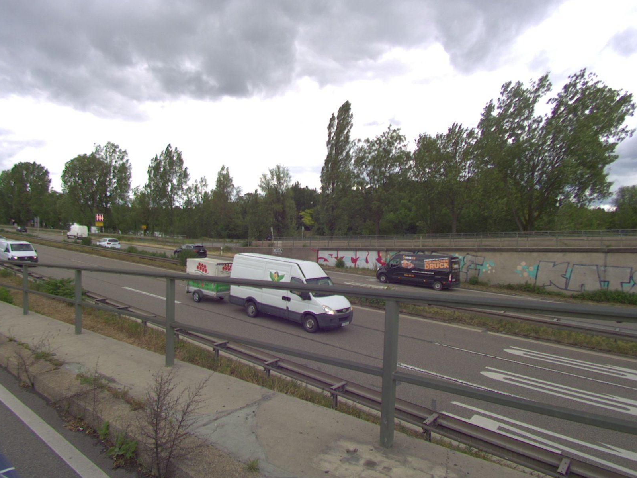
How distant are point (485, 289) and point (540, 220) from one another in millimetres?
20027

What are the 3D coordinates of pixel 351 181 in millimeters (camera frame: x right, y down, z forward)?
(3794, -6469, 46647)

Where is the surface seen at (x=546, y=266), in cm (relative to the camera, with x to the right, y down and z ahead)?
(1627, 192, 2984)

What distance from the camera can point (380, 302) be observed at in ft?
68.8

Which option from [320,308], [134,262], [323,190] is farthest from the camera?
[323,190]

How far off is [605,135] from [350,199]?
25.3 meters

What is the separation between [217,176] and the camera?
258 feet

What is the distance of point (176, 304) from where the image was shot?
63.4ft

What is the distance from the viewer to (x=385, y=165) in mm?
48419

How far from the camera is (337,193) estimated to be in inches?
2040

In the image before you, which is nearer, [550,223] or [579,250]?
[579,250]

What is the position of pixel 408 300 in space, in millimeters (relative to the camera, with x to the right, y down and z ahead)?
(4481, 3032, 20422)

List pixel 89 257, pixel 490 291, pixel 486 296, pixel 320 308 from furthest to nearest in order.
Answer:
pixel 89 257
pixel 490 291
pixel 486 296
pixel 320 308

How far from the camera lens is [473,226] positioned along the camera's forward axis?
167 ft

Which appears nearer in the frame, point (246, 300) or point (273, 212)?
point (246, 300)

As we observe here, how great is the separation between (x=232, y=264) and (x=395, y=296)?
27.6ft

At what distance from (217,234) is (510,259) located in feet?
189

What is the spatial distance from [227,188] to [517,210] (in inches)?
1835

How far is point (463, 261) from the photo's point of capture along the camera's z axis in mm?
28090

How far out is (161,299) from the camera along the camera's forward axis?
800 inches

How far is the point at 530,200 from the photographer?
45359 mm

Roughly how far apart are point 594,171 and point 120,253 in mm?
46631

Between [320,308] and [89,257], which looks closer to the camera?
[320,308]
